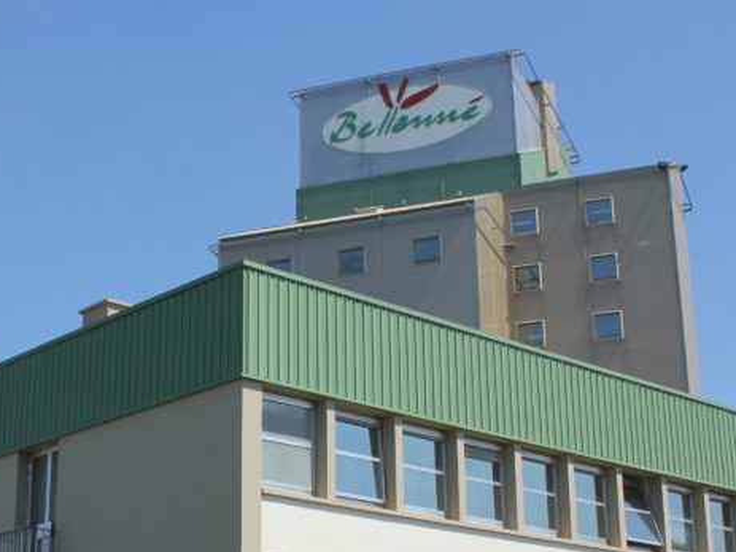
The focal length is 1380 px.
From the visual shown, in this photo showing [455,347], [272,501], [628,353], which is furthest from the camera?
[628,353]

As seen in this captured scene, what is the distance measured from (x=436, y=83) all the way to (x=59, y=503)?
3299 centimetres

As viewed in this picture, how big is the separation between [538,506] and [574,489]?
0.98 m

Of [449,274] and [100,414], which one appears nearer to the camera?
[100,414]

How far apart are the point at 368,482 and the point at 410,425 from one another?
54.4 inches

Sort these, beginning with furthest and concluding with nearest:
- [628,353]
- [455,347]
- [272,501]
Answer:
[628,353], [455,347], [272,501]

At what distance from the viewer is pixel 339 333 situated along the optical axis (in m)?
21.0

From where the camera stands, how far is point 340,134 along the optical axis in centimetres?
5457

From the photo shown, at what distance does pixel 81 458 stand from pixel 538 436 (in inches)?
306

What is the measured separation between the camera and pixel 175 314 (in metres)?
20.9

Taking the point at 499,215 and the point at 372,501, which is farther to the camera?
the point at 499,215

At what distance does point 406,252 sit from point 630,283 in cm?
820

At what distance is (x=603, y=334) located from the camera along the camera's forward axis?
50.7 m

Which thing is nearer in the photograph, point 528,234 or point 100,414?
point 100,414

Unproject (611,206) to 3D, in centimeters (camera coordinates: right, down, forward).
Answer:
(899, -258, 5192)

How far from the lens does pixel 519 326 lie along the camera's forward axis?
172ft

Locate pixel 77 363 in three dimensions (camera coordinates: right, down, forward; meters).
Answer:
(-4.90, 1.47, 22.94)

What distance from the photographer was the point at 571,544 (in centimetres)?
2379

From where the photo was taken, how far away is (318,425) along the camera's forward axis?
20452 mm

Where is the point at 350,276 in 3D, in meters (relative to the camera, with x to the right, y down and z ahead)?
(-0.66, 0.00, 51.69)

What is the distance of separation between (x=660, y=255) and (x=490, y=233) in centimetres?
617

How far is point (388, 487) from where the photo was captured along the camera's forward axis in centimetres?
2115

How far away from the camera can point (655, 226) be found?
2000 inches
